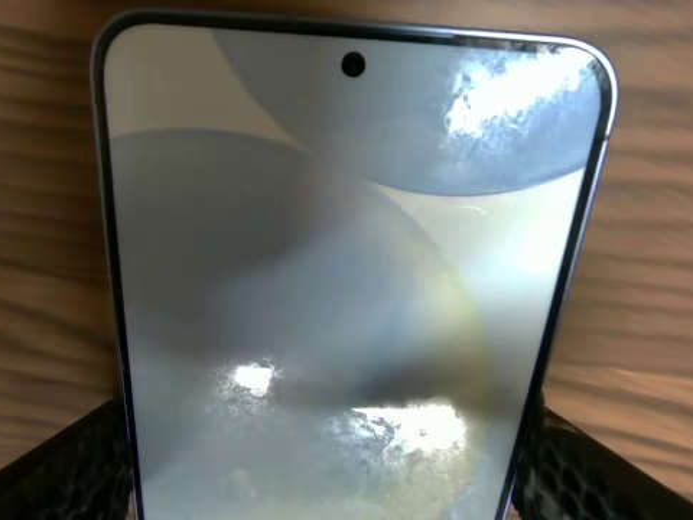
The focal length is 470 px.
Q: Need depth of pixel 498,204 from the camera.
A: 7.4 centimetres
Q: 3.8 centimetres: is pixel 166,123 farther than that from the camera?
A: yes
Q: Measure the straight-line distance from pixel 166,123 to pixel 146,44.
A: 1.1 centimetres
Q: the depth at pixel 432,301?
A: 7.9 centimetres
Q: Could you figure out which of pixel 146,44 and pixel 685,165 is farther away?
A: pixel 685,165
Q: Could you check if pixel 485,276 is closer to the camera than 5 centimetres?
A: no
